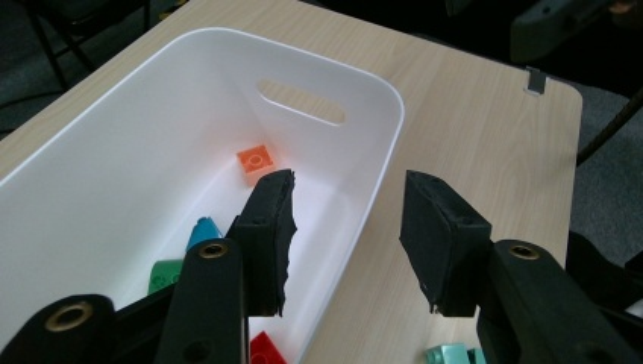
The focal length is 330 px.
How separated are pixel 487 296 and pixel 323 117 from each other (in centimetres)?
35.2

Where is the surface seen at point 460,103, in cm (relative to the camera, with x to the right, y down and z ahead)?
(18.0, -10.1, 42.4)

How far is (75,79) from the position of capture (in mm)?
1334

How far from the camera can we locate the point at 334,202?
0.335 m

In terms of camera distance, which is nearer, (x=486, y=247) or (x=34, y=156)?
(x=486, y=247)

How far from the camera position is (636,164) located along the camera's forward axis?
3.833ft

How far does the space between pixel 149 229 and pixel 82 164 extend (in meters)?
0.095

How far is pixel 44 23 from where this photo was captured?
1.396 m

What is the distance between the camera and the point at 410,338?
0.275m

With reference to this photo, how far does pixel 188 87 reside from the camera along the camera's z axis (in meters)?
0.269

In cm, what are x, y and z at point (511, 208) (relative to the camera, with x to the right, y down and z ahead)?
(20.0, 2.8, 34.3)

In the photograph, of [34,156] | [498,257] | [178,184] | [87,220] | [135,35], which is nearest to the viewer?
[498,257]

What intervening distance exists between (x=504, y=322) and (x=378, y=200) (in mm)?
278

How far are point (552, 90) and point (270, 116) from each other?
0.390m

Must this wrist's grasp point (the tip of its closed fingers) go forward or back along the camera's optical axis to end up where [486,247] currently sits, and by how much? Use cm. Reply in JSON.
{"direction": "back", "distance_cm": 4.1}

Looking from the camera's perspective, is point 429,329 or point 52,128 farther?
point 52,128

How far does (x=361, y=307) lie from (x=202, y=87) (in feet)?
0.769

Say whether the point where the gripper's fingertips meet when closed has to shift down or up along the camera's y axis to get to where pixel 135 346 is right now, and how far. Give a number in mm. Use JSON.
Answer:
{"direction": "down", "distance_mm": 22}

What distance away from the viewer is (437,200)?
0.080 metres

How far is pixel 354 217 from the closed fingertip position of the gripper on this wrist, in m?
0.212

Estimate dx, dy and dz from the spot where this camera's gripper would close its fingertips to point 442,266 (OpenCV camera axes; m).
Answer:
(0.018, 0.012, -0.037)

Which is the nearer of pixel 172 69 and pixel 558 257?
pixel 172 69

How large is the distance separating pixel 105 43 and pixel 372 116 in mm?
1749

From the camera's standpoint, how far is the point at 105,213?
243 millimetres

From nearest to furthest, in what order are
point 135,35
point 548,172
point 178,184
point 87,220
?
point 87,220
point 178,184
point 548,172
point 135,35

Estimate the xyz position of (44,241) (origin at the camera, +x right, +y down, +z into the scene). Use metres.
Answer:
(-0.175, 0.038, 0.206)

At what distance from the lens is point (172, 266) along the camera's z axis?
0.913 feet
